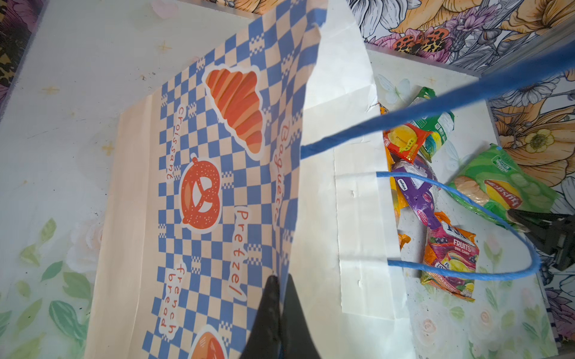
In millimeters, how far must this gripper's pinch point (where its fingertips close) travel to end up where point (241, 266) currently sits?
49

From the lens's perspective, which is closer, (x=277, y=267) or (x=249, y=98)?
(x=277, y=267)

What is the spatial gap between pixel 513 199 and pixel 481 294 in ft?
0.711

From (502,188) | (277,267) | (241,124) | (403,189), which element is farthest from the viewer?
(502,188)

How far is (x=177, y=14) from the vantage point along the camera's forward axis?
17.15 inches

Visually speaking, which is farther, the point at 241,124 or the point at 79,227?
the point at 79,227

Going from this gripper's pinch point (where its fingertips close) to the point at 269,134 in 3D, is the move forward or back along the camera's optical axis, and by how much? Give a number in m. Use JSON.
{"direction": "forward", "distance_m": 0.030}

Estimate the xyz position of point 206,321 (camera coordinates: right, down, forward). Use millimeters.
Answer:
(-54, 102, 148)

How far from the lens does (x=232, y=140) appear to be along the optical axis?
0.152 meters

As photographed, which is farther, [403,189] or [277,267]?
[403,189]

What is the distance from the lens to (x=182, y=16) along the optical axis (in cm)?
43.8

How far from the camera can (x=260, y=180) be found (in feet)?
0.437

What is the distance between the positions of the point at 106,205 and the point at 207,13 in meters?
0.425

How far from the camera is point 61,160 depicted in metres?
0.316

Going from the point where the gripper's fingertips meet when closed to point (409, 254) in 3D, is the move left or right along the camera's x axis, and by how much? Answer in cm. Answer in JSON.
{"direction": "right", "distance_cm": 27.1}

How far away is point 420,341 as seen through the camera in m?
0.382

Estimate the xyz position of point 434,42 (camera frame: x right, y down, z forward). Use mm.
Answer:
(449, -353, 583)

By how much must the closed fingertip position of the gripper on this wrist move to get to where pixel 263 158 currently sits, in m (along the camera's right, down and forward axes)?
(-0.010, -0.060, 0.037)

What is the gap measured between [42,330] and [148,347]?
20.3cm

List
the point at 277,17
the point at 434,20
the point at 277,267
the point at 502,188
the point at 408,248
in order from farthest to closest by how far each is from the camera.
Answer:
the point at 434,20, the point at 502,188, the point at 408,248, the point at 277,17, the point at 277,267

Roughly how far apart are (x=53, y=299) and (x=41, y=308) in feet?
0.047

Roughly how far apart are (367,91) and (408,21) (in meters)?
0.535

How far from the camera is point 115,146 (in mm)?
328

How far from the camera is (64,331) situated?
26.9 centimetres

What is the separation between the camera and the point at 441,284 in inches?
15.45

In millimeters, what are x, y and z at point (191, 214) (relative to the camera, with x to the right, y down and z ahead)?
(-78, 34, 177)

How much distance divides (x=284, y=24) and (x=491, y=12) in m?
0.723
